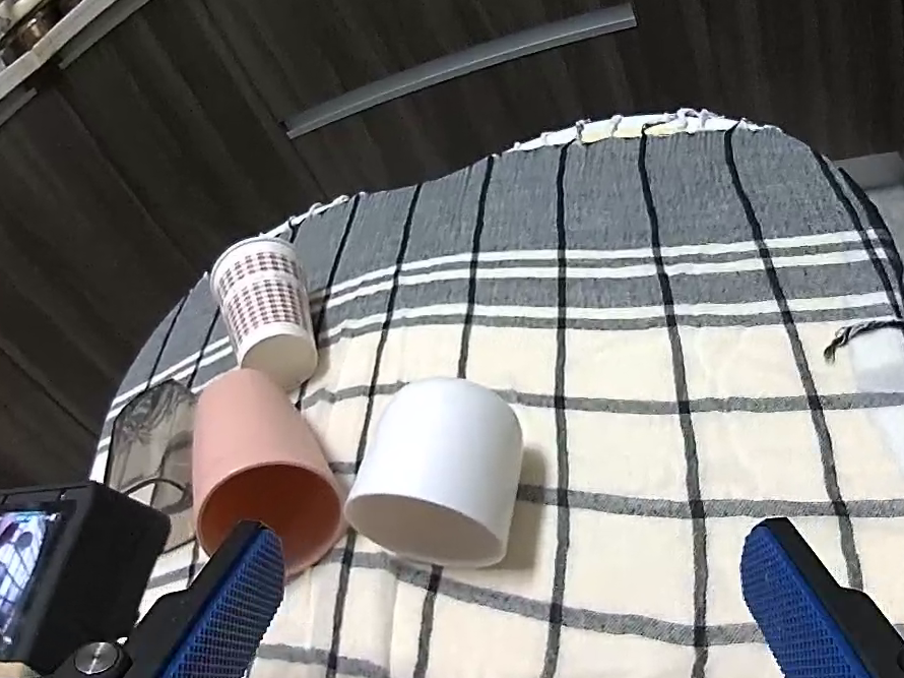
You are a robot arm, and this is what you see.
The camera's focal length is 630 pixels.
Is the white cup at (438,480) narrow enough to fit between the fingers when they open to 3.6 inches? Return a boolean.
=> true
Which horizontal direction in the frame leads the pink cup at (257,456) to the white cup at (438,480)?
=> right
